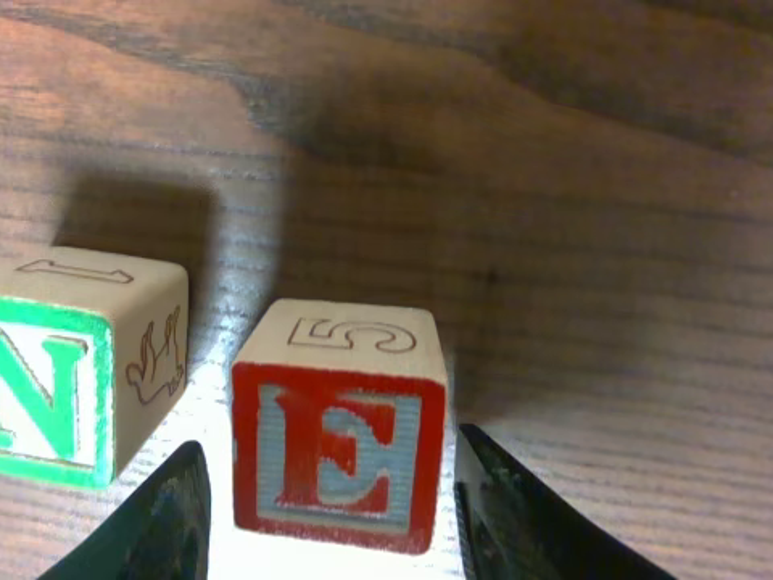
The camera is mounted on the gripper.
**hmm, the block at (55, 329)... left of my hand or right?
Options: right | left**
left

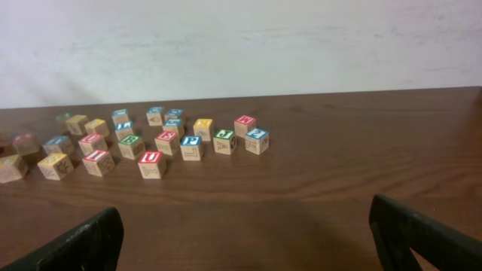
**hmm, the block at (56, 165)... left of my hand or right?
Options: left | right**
left

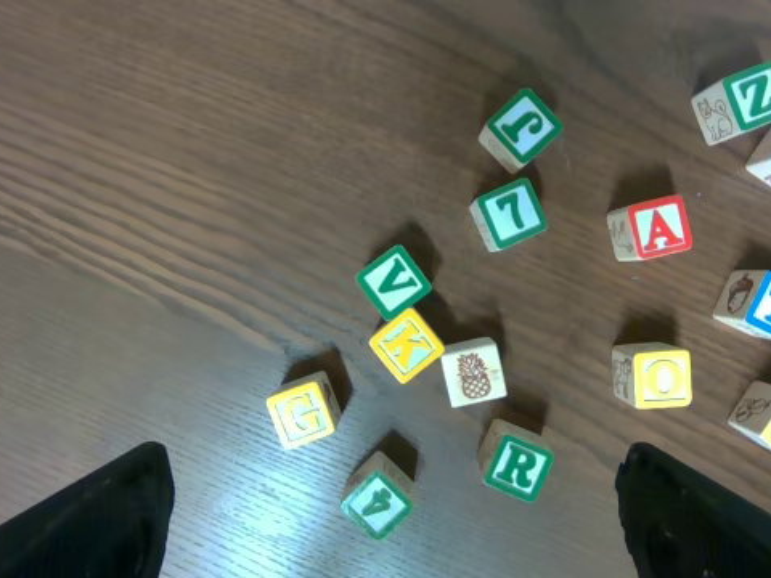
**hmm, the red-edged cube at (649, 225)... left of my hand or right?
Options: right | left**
right

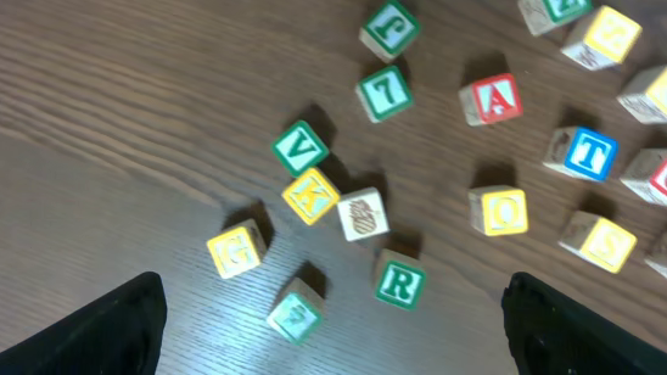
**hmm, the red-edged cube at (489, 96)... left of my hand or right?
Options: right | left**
right

